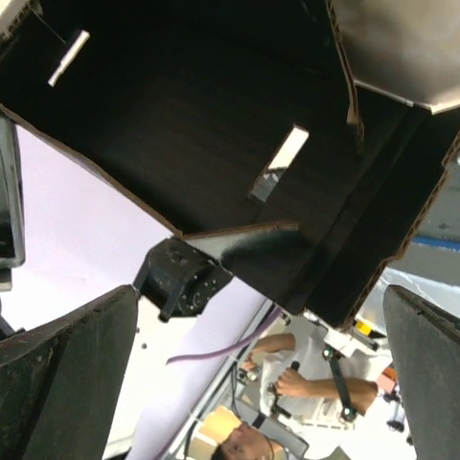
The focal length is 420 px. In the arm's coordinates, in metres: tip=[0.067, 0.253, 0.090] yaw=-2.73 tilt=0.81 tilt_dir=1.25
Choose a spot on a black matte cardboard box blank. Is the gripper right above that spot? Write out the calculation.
Black matte cardboard box blank: pixel (168, 88)
Where the gripper would land: (378, 123)
Offset right in the picture ≈ -0.079 m
Offset up in the picture ≈ -0.010 m (measured in the arm's xy plane; from this camera angle, the point appears above the landing spot)
Picture right, in the arm's axes = (cos(yaw), sin(yaw)) = (cos(-2.73), sin(-2.73)) = (-0.916, -0.400)
Picture up, in the arm's axes = (-sin(yaw), cos(yaw)) = (0.400, -0.916)
Move = offset right * picture right + offset up * picture up = -0.079 * (-0.916, -0.400) + (-0.010) * (0.400, -0.916) = (0.068, 0.041) m
New position = tip + move = (0.067, 0.253) + (0.068, 0.041) = (0.135, 0.294) m
Length of the move = sqrt(0.068^2 + 0.041^2) = 0.079 m
Lined up (within 0.02 m)? 0.079 >= 0.02, so no
